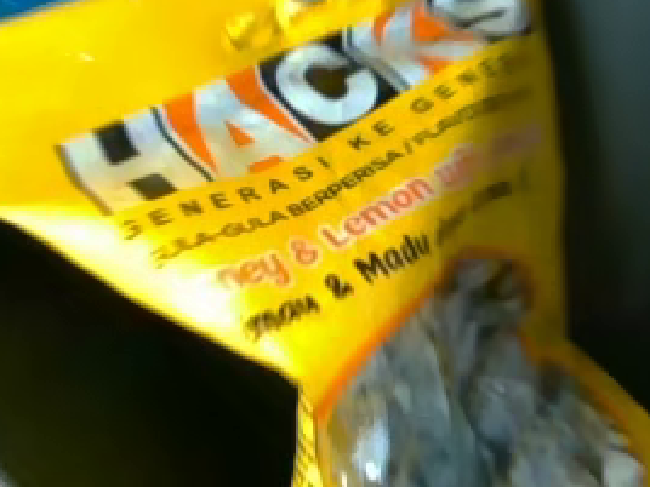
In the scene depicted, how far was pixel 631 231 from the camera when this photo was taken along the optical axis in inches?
6.98

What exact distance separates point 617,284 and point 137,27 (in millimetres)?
121

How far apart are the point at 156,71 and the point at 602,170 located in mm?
101

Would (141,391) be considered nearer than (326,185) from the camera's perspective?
No

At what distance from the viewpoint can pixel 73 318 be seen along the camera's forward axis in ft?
0.512

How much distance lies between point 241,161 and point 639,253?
10.1cm

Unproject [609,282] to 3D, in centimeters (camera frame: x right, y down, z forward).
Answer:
(6.7, 0.9, 18.2)

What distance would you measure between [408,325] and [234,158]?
0.041m

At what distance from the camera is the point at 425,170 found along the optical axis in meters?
0.135

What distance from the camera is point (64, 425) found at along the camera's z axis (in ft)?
0.456

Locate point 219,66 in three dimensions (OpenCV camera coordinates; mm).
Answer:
(-17, -28, 127)

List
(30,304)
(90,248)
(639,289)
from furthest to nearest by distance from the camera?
(639,289), (30,304), (90,248)

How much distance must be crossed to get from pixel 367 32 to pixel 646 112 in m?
0.074

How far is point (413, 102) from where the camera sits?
0.133m

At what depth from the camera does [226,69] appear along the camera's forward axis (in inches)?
5.03

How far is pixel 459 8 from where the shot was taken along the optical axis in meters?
0.137

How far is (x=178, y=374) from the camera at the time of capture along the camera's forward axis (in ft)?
0.594

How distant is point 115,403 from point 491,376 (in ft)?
0.239

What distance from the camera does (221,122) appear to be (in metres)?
0.128

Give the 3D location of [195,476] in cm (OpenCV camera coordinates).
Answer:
(-2.7, 4.9, 16.6)

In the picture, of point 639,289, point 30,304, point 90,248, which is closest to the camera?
point 90,248

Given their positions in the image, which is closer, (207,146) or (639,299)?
(207,146)

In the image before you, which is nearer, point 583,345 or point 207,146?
point 207,146
